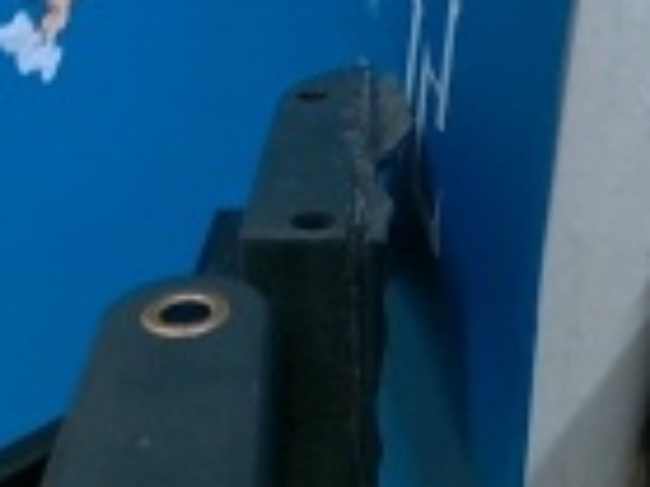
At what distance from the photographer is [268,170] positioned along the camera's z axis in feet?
0.30

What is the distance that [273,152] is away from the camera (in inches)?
3.71

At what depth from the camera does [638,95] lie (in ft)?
0.25

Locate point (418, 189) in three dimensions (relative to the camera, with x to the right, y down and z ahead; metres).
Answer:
(0.010, -0.006, 0.103)

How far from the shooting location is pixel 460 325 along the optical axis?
3.61 inches

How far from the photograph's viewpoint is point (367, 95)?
0.11 meters

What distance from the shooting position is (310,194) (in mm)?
86

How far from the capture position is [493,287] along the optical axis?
8.5 cm

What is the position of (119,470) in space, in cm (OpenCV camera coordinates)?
(-1.2, 1.3, 6.2)

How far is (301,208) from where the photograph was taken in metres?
0.08

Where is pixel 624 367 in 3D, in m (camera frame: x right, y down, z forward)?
(0.025, 0.010, 0.084)

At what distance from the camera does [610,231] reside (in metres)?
0.08
